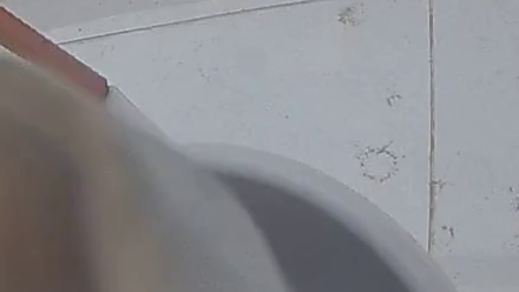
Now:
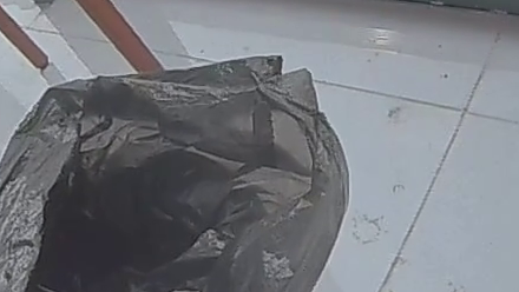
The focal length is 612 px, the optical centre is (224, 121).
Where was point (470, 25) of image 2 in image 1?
out of view
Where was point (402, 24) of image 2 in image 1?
out of view
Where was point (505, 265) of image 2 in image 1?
out of view
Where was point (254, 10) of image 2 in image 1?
out of view
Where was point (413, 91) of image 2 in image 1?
out of view
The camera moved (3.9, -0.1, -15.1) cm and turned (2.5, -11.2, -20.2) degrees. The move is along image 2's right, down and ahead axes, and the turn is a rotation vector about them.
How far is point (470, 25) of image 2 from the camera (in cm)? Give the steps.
Same point in image 1: out of view, so can't triangulate
Depth by eye: about 64.8 cm
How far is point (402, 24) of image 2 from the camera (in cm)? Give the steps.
Same point in image 1: out of view, so can't triangulate
Depth by eye: about 69.2 cm
